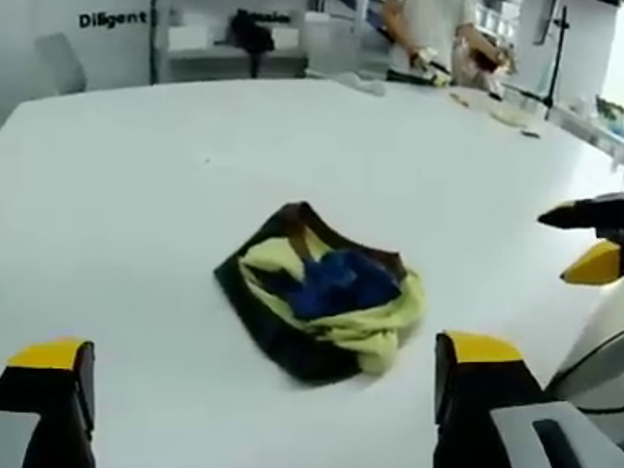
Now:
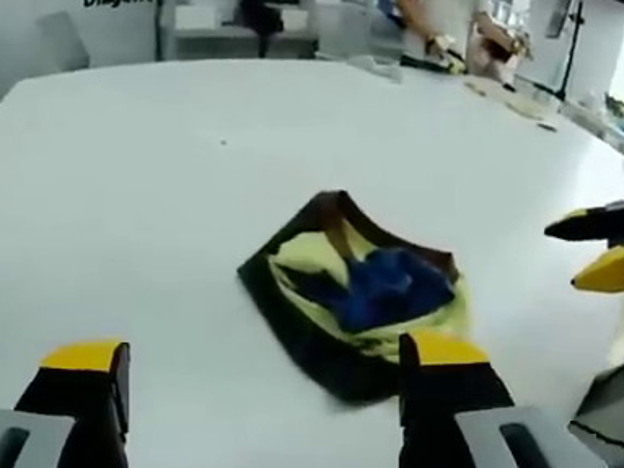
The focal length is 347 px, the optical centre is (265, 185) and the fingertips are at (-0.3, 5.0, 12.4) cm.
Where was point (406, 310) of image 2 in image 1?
[355, 302]
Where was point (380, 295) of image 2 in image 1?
[329, 289]
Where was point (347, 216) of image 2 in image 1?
[309, 223]
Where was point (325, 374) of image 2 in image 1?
[283, 358]
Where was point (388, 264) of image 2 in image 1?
[337, 263]
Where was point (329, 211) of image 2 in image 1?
[293, 219]
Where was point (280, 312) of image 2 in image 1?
[248, 306]
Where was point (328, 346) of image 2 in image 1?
[286, 334]
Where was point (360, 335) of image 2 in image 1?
[312, 322]
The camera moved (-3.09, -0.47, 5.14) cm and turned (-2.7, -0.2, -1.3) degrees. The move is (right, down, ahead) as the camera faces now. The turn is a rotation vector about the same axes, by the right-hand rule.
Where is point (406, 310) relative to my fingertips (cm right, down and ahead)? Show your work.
Match in image 1: (355, 302)
Lens distortion: too large to triangulate
Depth ~ 24.1 cm
Right of the camera ~ 10.9 cm
Down from the camera ~ 9.7 cm
From the fingertips = (right, down, depth) - fingertips = (10.9, 9.7, 24.1) - (-0.3, 5.0, 12.4) = (11.2, 4.7, 11.7) cm
Between the fingers? no
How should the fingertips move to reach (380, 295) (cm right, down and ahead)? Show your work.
Match in image 1: (329, 289)
Lens distortion: too large to triangulate
Depth ~ 23.9 cm
Right of the camera ~ 8.5 cm
Down from the camera ~ 8.2 cm
From the fingertips = (right, down, depth) - fingertips = (8.5, 8.2, 23.9) - (-0.3, 5.0, 12.4) = (8.8, 3.2, 11.5) cm
Between the fingers? no
